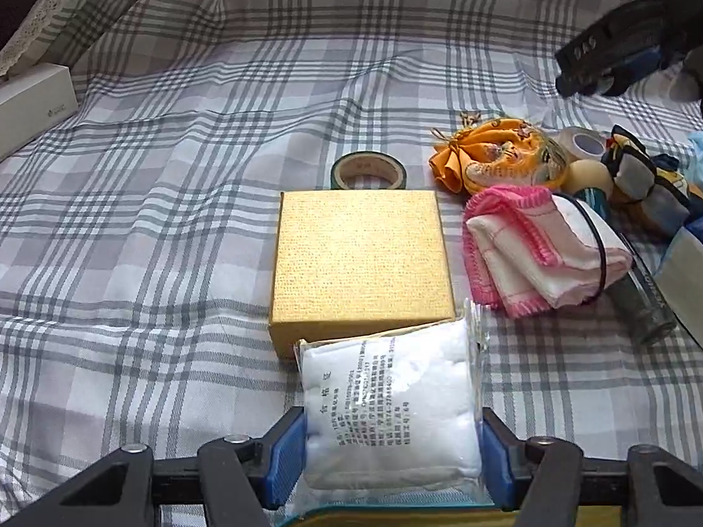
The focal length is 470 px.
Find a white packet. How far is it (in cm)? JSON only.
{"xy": [391, 402], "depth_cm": 13.4}
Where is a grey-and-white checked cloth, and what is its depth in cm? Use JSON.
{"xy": [82, 308], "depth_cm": 24.1}
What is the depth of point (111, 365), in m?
0.222
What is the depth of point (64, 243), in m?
0.268
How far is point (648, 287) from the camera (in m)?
0.249
